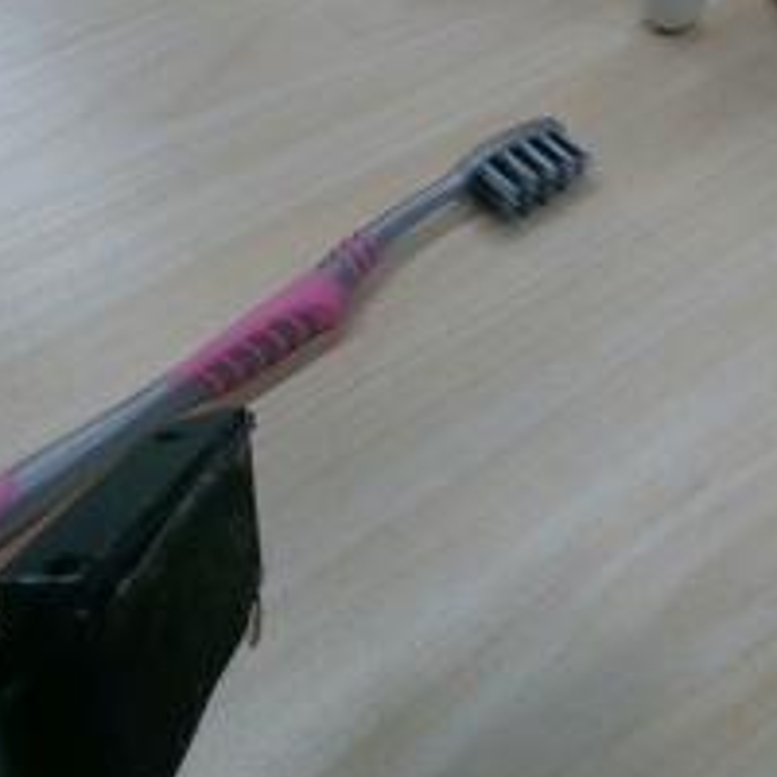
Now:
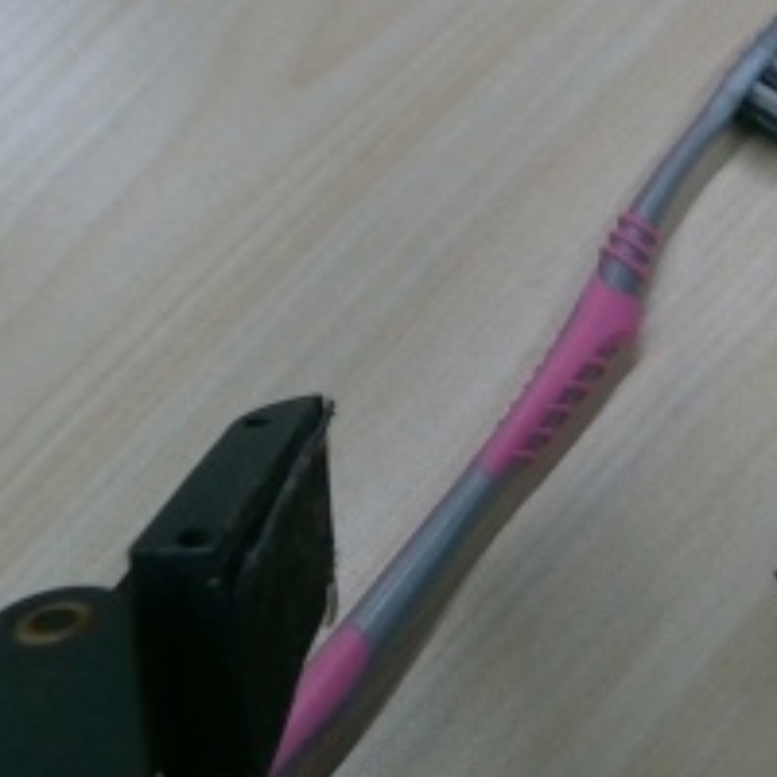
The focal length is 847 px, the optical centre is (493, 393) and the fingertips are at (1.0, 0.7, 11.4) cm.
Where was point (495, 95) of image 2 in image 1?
[304, 148]
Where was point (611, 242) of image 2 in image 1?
[340, 247]
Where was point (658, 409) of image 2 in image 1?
[342, 380]
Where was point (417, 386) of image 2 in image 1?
[152, 329]
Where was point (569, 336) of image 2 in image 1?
[275, 301]
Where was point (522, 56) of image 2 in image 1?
[335, 127]
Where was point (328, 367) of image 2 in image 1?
[89, 309]
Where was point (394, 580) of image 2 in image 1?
[62, 447]
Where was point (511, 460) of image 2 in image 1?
[195, 376]
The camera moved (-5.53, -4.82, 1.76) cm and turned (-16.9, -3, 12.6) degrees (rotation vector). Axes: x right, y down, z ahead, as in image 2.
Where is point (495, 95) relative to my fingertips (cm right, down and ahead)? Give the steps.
Same point in image 1: (304, 148)
Lens distortion: small
With the camera's turn undone = (304, 148) rotated by (16.9, 3, -12.6) degrees = (244, -98)
Shift in x = 244 - 495 = -251 px
Pixels from centre = 244 - 493 = -249 px
Depth = (focal length × move right - pixels from centre × move ahead) / shift = (847 × (-5.53) - (-249) × 1.76) / (-251) = (-4683.91 - (-438.24)) / (-251) = -4245.67 / (-251) = 16.9 cm
Right of the camera = (x - centre x) × depth / focal length = (495 - 493) × 16.9 / 847 = 0.0 cm
Down from the camera = (y - centre y) × depth / focal length = (95 - 393) × 16.9 / 847 = -5.9 cm
From the fingertips = (right, down, depth) - fingertips = (0.0, -5.9, 16.9) - (1.0, 0.7, 11.4) = (-1.0, -6.6, 5.5) cm
Would the fingertips close on that exact spot? no
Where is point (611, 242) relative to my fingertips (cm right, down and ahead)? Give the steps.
Same point in image 1: (340, 247)
Lens distortion: small
With the camera's turn undone = (340, 247) rotated by (16.9, 3, -12.6) degrees = (314, 10)
Shift in x = 314 - 611 = -297 px
Pixels from centre = 314 - 493 = -179 px
Depth = (focal length × move right - pixels from centre × move ahead) / shift = (847 × (-5.53) - (-179) × 1.76) / (-297) = (-4683.91 - (-315.04)) / (-297) = -4368.87 / (-297) = 14.7 cm
Right of the camera = (x - centre x) × depth / focal length = (611 - 493) × 14.7 / 847 = 2.0 cm
Down from the camera = (y - centre y) × depth / focal length = (242 - 393) × 14.7 / 847 = -2.6 cm
From the fingertips = (right, down, depth) - fingertips = (2.0, -2.6, 14.7) - (1.0, 0.7, 11.4) = (1.0, -3.3, 3.3) cm
Would the fingertips close on that exact spot? no
